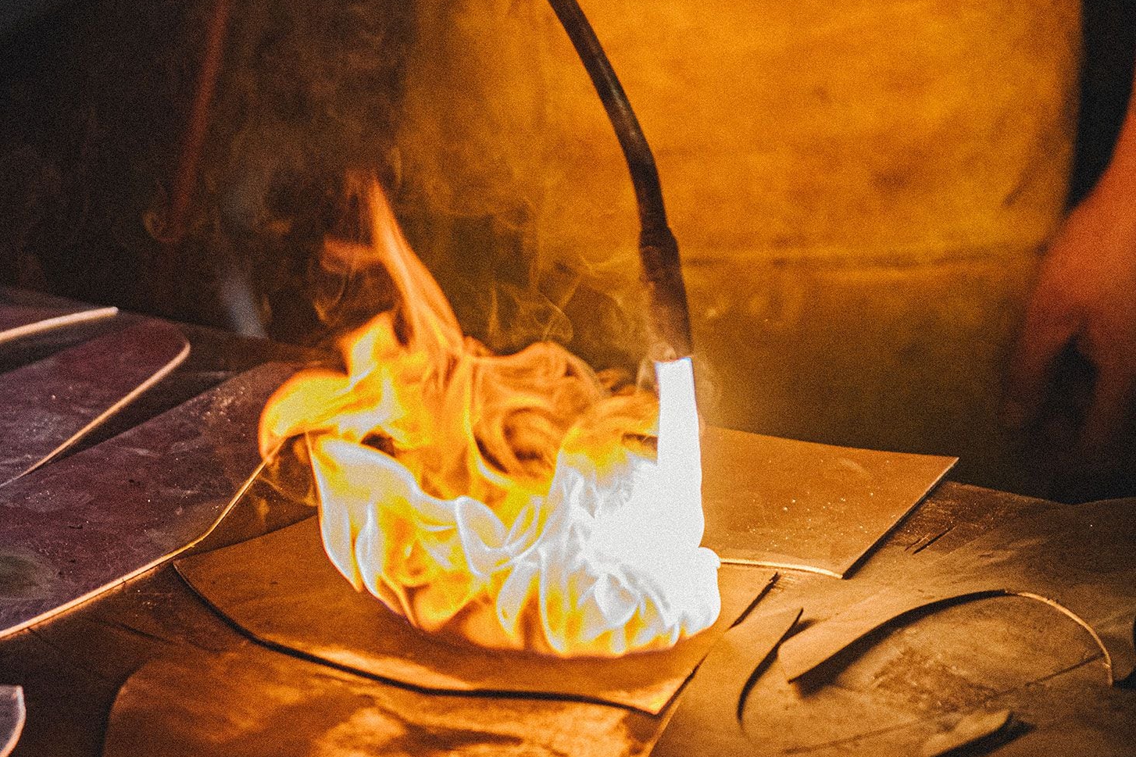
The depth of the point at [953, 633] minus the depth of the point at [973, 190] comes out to -0.43 meters.
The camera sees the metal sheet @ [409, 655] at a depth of 0.99 meters.
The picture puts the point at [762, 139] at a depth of 1.43 meters.
